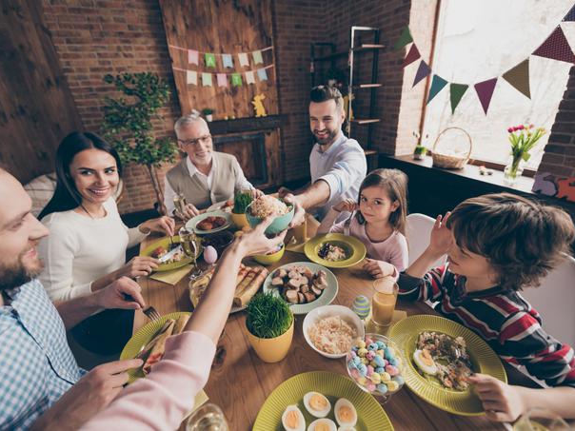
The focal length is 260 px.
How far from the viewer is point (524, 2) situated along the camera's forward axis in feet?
8.50

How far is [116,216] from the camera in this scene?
1.91 meters

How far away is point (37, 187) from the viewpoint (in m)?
3.45

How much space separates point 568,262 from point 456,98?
197cm

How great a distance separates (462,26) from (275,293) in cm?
401

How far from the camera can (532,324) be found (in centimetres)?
86

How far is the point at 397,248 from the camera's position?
1529 millimetres

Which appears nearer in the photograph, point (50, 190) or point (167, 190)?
point (167, 190)

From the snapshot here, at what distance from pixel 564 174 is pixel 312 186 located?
2291 mm

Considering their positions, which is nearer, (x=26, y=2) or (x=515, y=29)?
(x=515, y=29)

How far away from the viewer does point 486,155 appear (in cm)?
322

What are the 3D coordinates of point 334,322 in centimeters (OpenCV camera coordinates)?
(18, 40, 97)

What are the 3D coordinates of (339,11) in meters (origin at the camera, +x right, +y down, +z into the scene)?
(0.89, -3.49, 4.50)

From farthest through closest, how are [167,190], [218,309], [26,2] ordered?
[26,2] → [167,190] → [218,309]

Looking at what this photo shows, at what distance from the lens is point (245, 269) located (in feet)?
4.12

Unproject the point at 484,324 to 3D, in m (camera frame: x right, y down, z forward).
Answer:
(0.73, 0.41, 0.97)

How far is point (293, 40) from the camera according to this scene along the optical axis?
4763mm

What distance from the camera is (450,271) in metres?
1.17

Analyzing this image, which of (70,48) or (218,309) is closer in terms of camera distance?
(218,309)

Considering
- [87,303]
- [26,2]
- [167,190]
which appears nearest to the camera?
[87,303]

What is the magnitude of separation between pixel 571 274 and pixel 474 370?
640mm

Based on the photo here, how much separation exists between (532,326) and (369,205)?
91 cm

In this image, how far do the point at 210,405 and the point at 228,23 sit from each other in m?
5.10
